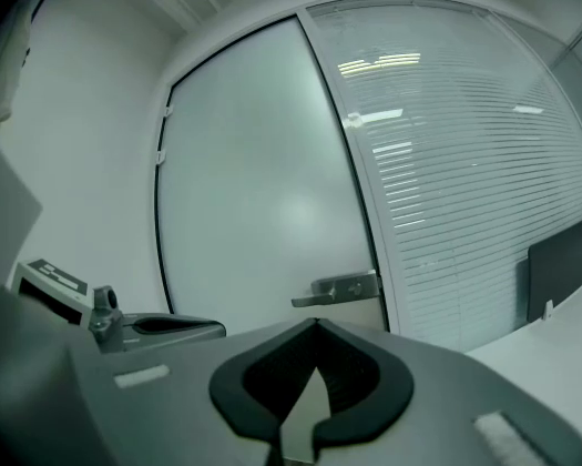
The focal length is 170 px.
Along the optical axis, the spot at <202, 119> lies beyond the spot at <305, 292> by 20.2 cm.
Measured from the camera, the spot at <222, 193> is 56.6 cm away.
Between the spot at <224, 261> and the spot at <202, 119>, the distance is 63.5 cm.
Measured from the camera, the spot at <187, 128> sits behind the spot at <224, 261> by 13.3 cm.
